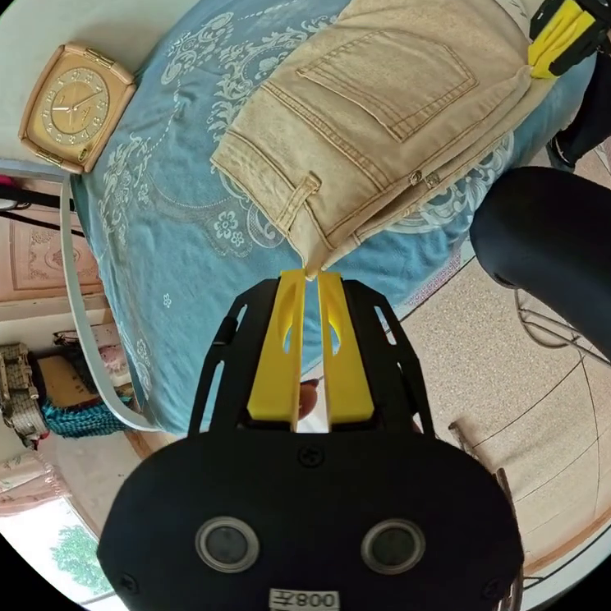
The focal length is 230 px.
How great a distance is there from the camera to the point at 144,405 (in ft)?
1.25

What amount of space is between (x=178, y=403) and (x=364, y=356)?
1.287 ft

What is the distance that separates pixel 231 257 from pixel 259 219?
5.7 centimetres

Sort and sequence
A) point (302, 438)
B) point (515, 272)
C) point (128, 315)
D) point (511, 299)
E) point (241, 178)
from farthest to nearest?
1. point (511, 299)
2. point (128, 315)
3. point (241, 178)
4. point (515, 272)
5. point (302, 438)

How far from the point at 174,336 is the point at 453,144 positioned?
1.366ft

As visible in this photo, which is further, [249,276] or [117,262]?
[117,262]

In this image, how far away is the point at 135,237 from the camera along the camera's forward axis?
0.35m

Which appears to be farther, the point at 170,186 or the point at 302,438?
the point at 170,186

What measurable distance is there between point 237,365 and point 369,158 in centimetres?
17.6

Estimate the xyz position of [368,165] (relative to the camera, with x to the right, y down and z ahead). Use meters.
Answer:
(0.050, -0.110, 0.158)

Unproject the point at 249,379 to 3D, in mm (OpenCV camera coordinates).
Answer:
(-18, 24, 73)

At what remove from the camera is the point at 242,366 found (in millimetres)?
77

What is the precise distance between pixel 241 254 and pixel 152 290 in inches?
8.06

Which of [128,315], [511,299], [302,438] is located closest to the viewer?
[302,438]

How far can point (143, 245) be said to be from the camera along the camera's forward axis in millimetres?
342

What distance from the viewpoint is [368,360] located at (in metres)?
0.08

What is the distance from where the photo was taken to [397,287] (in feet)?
0.69

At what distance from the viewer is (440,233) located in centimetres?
17.8

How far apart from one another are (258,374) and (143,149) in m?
0.53

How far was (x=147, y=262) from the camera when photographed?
13.39 inches

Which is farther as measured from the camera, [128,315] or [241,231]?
[128,315]

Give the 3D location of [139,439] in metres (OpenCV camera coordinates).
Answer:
(-1.675, 1.397, 1.777)

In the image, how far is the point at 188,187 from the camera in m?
0.28
